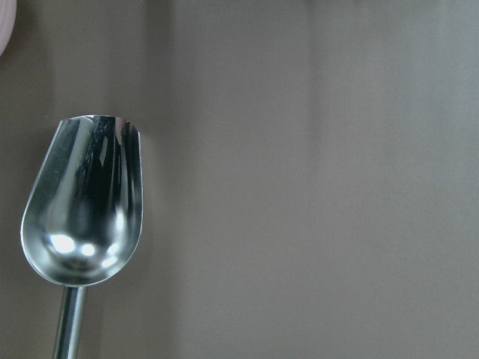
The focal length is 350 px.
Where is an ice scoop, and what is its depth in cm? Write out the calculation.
Position in the image: (82, 217)
Edges: (23, 214), (132, 255)
Apparent size = √((132 - 23)² + (255 - 214)²) = 116 px
Physical size ≈ 9.6 cm
Distance = focal length · physical size / apparent size = 350 · 9.6 / 116 = 29.0 cm
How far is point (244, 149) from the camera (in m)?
0.329
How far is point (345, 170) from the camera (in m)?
0.332
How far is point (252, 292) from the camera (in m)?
0.335
